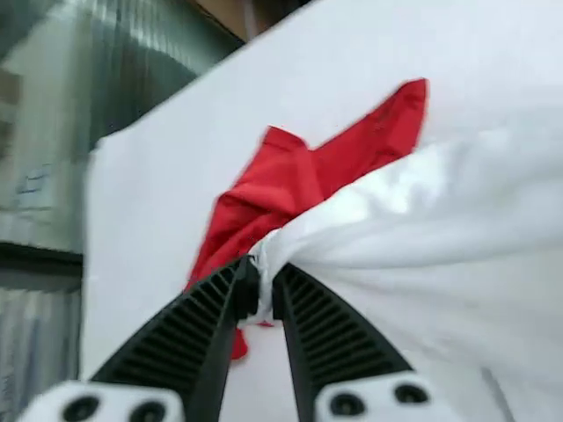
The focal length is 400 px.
The camera depth at the surface at 228,209 is 15.4 in.
The camera depth at the surface at 78,264 is 27.5 in.
The camera depth at the surface at 430,393 is 2.9 in.
The camera depth at the surface at 509,277 is 8.7 in.
The camera depth at the surface at 511,358 is 8.9 in.
The camera depth at the surface at 45,155 is 33.8 in.
